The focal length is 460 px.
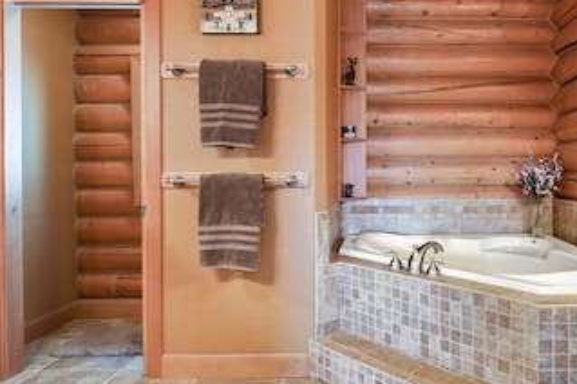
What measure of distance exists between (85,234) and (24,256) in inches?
23.1

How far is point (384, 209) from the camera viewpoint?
3403 mm

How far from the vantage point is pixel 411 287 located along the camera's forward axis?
2250 millimetres

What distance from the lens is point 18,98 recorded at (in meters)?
3.05

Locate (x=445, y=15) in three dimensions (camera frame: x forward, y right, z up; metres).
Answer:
(3.28, 1.22, 1.37)

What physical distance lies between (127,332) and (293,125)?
2031 mm

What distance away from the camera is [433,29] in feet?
10.9

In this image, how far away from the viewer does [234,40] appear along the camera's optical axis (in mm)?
2629

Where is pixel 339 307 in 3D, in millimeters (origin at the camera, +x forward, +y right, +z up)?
(2649, 315, -645)

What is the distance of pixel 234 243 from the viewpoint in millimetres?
2610

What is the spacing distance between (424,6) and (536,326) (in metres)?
2.53

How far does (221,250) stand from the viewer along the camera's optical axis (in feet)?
8.64

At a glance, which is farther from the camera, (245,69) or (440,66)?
(440,66)

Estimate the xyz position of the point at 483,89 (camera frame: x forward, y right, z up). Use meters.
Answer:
(3.27, 1.52, 0.79)

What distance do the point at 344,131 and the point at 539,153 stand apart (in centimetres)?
153

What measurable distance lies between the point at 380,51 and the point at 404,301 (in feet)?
6.53

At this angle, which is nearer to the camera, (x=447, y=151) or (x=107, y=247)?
(x=447, y=151)

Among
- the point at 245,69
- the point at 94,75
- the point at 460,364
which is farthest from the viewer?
the point at 94,75

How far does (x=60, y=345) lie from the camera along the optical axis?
11.4ft

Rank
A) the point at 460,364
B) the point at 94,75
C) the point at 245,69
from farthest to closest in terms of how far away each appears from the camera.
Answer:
the point at 94,75 > the point at 245,69 > the point at 460,364

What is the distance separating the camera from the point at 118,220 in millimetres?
4046

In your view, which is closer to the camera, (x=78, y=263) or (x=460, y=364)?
(x=460, y=364)

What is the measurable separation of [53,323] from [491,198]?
3.31 meters
